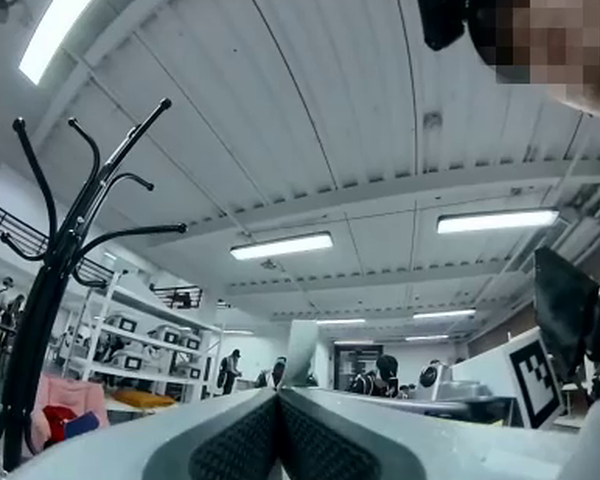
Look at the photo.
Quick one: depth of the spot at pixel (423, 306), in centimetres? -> 457.0 cm
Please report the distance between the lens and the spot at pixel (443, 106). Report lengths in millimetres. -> 1472 mm
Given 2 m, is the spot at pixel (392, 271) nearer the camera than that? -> No
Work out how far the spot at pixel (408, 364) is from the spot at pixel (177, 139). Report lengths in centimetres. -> 626.7 cm
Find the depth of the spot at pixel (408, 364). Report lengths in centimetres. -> 504.4 cm
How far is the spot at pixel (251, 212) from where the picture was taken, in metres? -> 2.512 m
